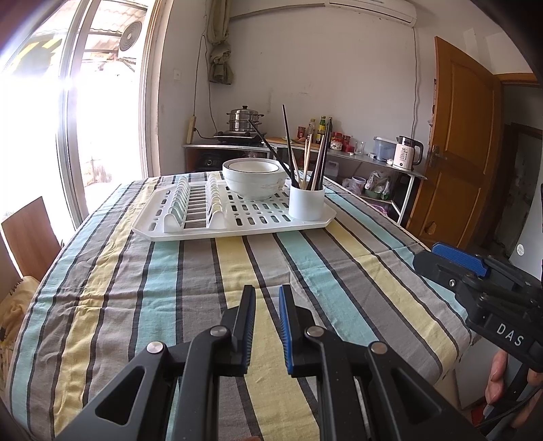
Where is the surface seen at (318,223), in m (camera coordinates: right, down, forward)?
(0.093, -0.027, 0.382)

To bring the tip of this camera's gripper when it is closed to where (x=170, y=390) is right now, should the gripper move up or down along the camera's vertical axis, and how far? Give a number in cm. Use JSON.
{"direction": "down", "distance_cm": 2.2}

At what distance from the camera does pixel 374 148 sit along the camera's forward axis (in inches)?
58.46

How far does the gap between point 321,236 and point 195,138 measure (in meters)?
1.623

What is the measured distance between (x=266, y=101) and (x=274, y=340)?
1.923 meters

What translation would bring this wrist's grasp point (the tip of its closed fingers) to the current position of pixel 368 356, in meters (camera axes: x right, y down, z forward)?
(0.038, 0.010, -0.068)

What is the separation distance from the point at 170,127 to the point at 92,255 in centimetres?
137.2

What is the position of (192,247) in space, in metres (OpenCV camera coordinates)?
(-0.119, 0.015, 0.311)

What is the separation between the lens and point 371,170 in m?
1.586

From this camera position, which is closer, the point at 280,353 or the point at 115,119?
the point at 280,353

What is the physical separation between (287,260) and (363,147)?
1557 mm

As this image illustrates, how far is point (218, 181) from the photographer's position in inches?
22.45

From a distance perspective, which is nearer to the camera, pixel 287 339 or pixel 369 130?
pixel 287 339

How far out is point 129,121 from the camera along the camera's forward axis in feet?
3.835

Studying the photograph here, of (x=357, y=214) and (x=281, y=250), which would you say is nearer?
(x=281, y=250)

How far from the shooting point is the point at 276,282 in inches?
10.33

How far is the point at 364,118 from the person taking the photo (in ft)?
4.681

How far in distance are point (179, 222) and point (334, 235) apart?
28.6cm

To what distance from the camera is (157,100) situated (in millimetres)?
1043

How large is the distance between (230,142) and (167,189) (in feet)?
3.572

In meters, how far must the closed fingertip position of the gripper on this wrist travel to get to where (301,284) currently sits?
0.140

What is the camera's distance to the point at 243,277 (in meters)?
0.264

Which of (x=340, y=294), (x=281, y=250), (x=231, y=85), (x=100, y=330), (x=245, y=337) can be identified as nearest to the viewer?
(x=245, y=337)

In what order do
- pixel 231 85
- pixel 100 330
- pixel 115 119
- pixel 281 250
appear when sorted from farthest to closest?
1. pixel 231 85
2. pixel 115 119
3. pixel 281 250
4. pixel 100 330

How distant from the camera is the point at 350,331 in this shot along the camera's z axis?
201mm

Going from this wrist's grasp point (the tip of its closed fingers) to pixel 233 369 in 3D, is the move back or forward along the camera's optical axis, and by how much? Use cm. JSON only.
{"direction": "back", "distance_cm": 6.5}

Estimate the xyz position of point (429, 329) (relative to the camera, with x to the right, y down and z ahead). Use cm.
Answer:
(20.9, 12.0, 19.2)
